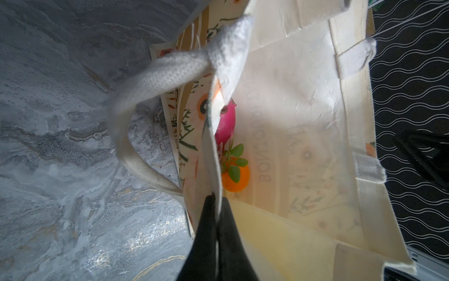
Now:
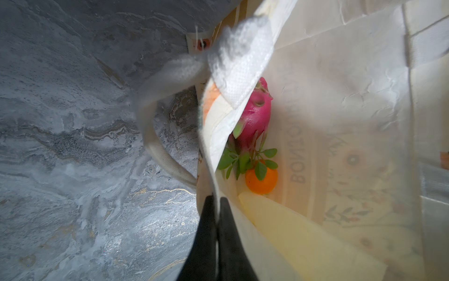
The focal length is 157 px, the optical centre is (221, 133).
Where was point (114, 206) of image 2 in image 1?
[98, 206]
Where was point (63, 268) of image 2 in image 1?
[43, 270]
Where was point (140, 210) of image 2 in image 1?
[124, 209]
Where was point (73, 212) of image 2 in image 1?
[55, 213]
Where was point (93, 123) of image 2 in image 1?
[78, 125]
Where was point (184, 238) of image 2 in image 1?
[169, 237]
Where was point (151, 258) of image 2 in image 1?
[136, 258]
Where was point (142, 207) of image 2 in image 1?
[126, 207]
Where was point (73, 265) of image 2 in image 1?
[53, 267]
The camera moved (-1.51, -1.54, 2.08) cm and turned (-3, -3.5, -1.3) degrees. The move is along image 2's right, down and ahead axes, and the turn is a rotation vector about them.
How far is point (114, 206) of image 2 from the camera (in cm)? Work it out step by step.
In image 1: (98, 206)
Lens distortion: small, but non-square pixels can throw off triangulation
Depth by eye ≈ 23.5 cm
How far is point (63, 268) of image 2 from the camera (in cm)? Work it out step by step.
In image 1: (43, 270)
Lens distortion: small, but non-square pixels can throw off triangulation
Depth by eye ≈ 20.6 cm
